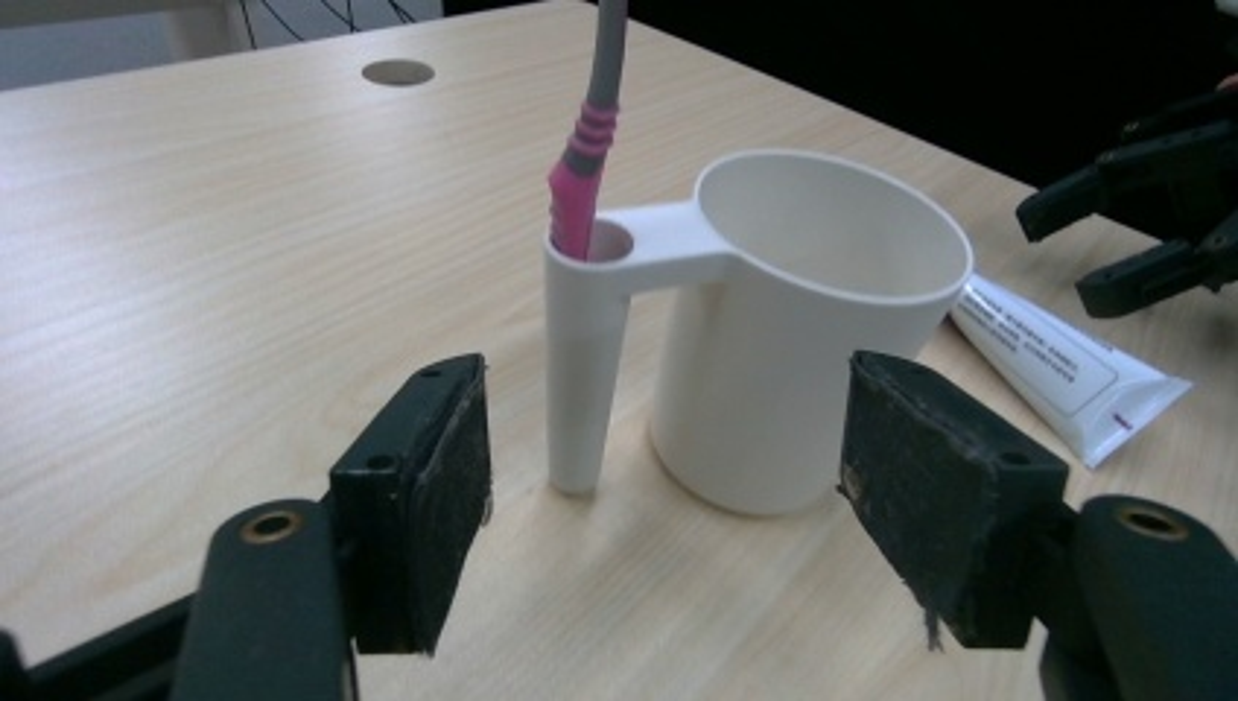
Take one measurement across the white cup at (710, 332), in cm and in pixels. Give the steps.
Real size ≈ 9.8 cm
Endpoints: (547, 332), (932, 332)
Size in the image = 932 − 547 = 385 px
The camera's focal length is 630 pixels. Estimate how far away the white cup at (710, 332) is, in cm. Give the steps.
Depth = focal length × real size / size in the image = 630 × 9.8 / 385 = 16.0 cm
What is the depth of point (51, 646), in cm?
15.9
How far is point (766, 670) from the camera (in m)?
0.179
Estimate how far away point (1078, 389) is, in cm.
25.1
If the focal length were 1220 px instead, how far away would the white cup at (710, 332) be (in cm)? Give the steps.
Depth = focal length × real size / size in the image = 1220 × 9.8 / 385 = 31.1 cm
